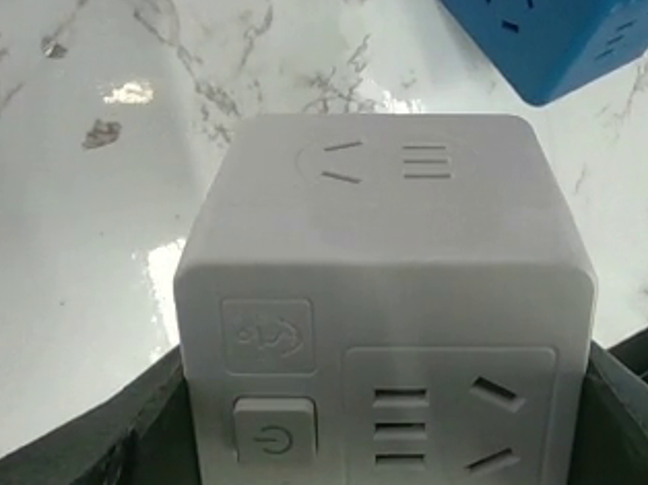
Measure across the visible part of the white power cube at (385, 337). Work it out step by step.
Real size ≈ 5.7 cm
Edges: (182, 337), (589, 337)
Size in the image = 589 - 182 = 407 px
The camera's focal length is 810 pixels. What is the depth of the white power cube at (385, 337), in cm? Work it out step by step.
Depth = focal length · real size / size in the image = 810 · 5.7 / 407 = 11.3 cm
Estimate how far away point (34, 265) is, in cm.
21.5
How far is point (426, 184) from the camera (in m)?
0.13
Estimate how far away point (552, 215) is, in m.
0.12
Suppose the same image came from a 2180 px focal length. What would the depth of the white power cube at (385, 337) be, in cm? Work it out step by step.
Depth = focal length · real size / size in the image = 2180 · 5.7 / 407 = 30.5 cm
